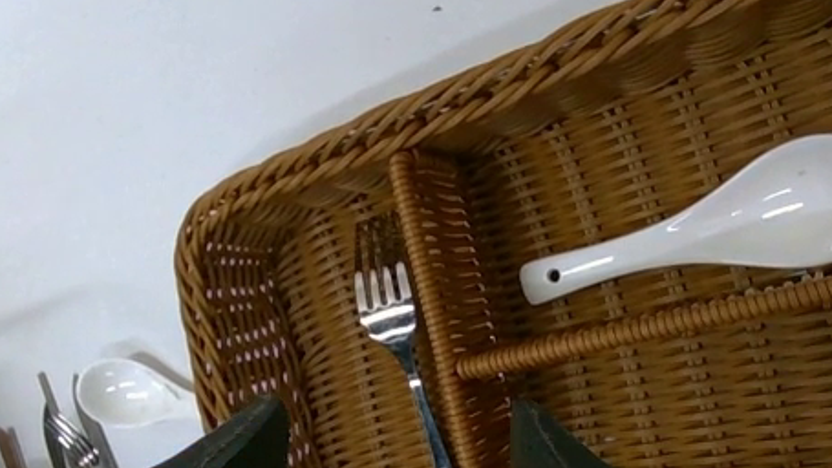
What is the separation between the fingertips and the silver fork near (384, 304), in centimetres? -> 17.3 cm
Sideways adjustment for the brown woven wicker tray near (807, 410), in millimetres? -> right by 146 mm
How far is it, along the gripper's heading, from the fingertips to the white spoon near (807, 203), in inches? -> 4.0 in
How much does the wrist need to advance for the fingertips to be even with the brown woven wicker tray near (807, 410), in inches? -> 2.5 in
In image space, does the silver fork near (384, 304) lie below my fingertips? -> no
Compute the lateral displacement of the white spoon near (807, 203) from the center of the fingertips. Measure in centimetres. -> right by 13.2 cm
